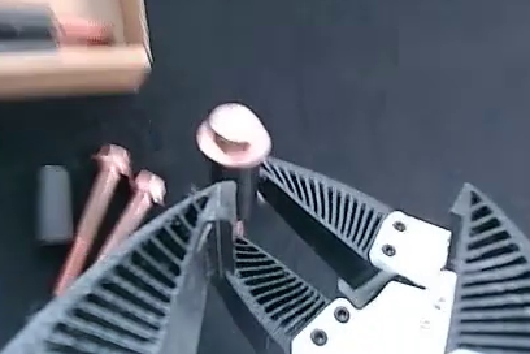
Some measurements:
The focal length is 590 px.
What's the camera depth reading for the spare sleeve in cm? 29.3
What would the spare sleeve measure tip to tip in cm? 4.0
